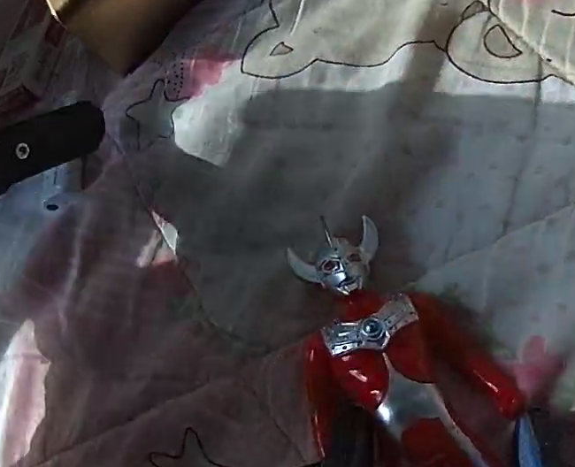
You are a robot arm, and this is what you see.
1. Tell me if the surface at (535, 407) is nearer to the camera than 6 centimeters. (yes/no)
no
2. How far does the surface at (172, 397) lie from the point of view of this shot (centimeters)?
roughly 15.5 centimeters
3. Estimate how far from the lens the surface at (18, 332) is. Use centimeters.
roughly 19.6 centimeters
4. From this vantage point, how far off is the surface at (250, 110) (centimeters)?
roughly 17.5 centimeters
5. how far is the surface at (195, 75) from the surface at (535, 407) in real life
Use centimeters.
roughly 15.5 centimeters
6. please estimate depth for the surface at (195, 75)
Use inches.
roughly 7.5 inches
